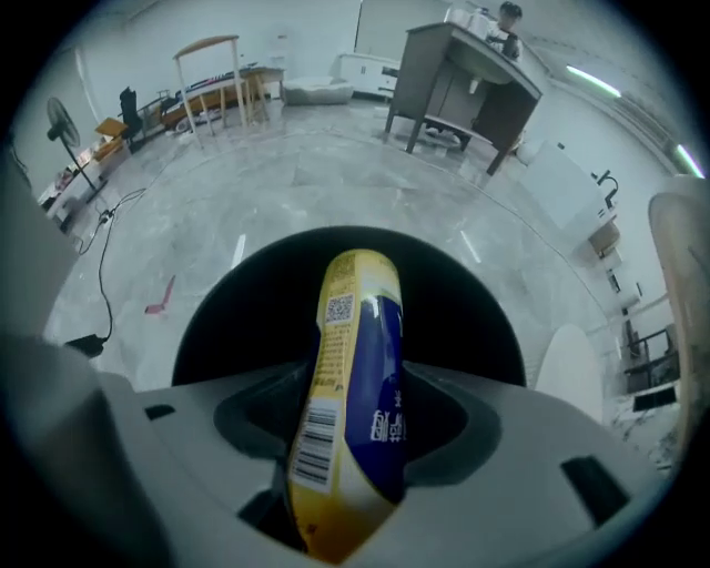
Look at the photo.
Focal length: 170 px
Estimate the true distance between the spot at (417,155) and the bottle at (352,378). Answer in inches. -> 43.6 inches
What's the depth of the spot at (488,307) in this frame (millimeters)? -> 102 millimeters
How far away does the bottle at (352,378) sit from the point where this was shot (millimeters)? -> 73 millimeters
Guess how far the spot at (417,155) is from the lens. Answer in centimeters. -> 78.7 centimeters
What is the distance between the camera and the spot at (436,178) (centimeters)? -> 67.4 centimeters
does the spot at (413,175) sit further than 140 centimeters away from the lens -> no
